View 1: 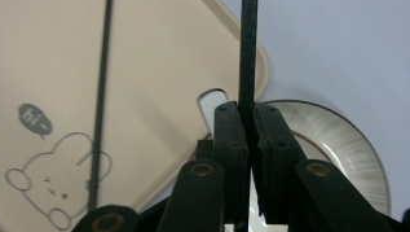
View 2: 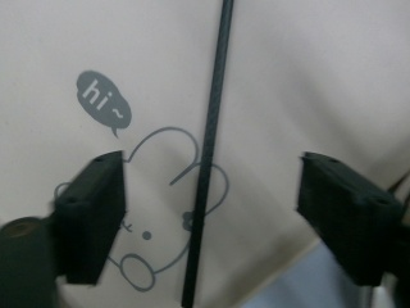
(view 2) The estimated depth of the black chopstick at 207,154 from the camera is 5.3in.
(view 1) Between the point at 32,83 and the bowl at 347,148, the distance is 10.8in.
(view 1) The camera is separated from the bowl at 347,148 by 9.5in.
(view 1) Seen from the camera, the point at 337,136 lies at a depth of 9.5in.
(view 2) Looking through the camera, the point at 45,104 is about 5.1in away.
